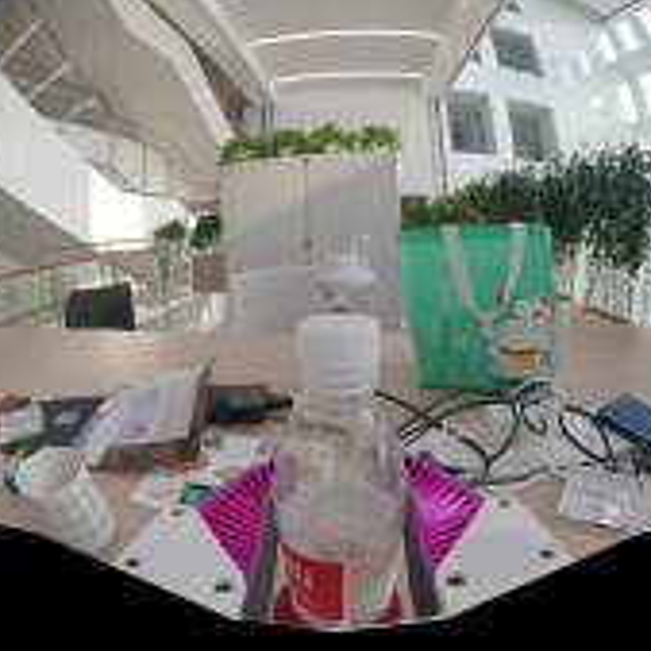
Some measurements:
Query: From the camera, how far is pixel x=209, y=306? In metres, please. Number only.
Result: 3.25
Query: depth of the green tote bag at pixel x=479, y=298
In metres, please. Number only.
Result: 0.44
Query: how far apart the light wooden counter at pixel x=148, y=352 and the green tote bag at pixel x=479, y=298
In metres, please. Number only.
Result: 0.70
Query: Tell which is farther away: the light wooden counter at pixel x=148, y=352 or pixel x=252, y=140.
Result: pixel x=252, y=140
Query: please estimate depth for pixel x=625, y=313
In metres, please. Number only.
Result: 1.86
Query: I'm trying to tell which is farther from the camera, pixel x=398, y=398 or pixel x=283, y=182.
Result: pixel x=283, y=182
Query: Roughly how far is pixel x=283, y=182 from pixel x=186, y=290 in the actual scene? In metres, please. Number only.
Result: 1.41
